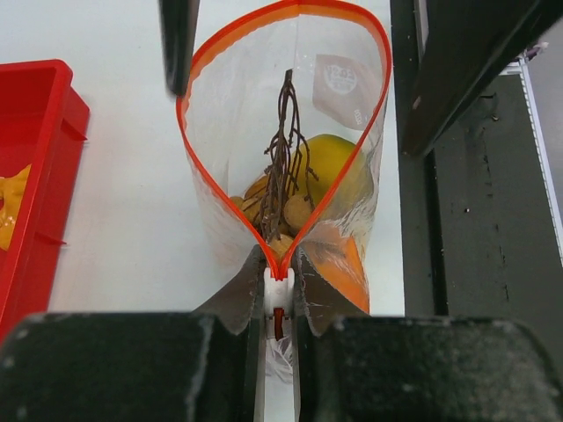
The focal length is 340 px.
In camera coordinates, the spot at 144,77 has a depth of 0.501 m.
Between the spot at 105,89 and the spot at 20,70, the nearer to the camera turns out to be the spot at 20,70.
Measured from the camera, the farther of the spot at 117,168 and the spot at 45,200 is the spot at 117,168.
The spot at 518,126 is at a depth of 0.419 m.
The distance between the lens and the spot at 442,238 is 0.376 m.
